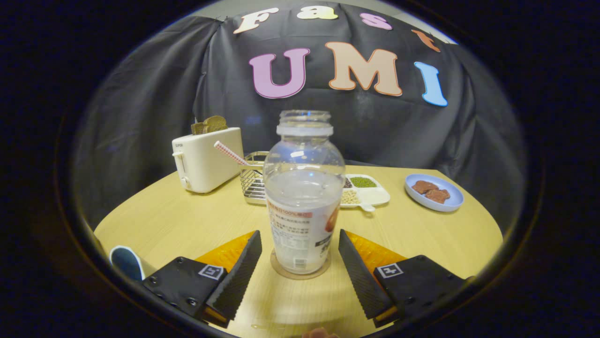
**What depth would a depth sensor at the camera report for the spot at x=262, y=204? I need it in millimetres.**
302

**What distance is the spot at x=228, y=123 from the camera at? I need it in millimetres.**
715

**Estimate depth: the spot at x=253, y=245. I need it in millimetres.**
116

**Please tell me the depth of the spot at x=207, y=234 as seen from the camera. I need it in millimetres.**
212

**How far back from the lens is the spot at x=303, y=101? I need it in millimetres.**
595

